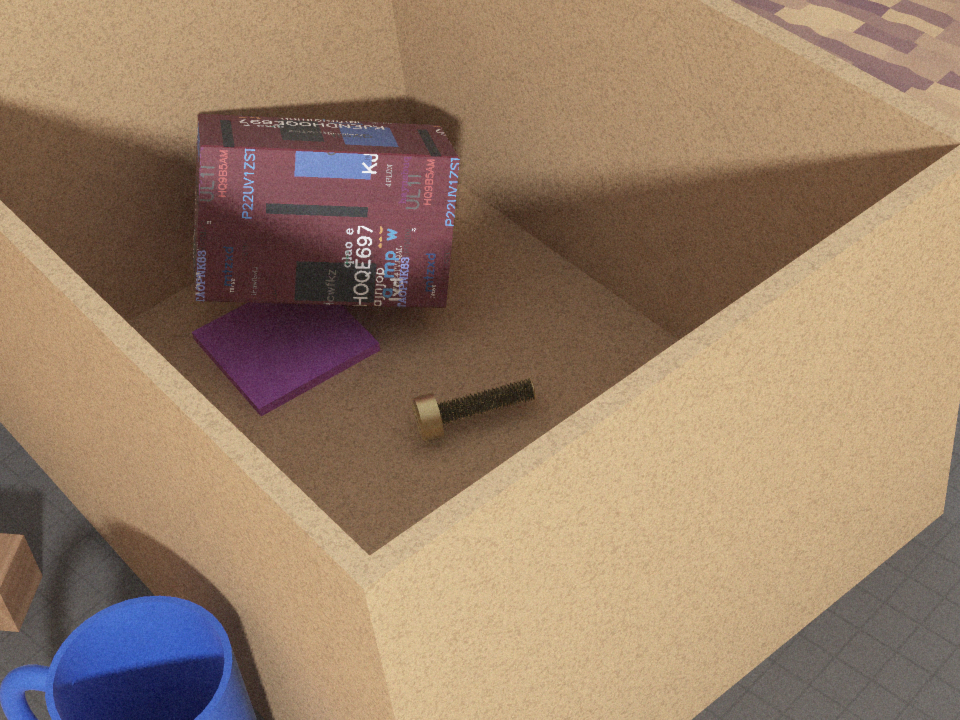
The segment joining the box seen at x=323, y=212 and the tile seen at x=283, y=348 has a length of 86 mm.
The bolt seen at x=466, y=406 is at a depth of 857 mm.
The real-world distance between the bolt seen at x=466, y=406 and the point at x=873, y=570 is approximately 213 mm.
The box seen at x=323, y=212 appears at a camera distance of 865 mm.
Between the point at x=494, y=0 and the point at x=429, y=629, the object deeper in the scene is the point at x=494, y=0.
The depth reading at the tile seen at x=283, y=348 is 911 mm.
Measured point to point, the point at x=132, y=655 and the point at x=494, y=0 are 373 mm apart.
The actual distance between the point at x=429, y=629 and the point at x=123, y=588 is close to 298 mm.
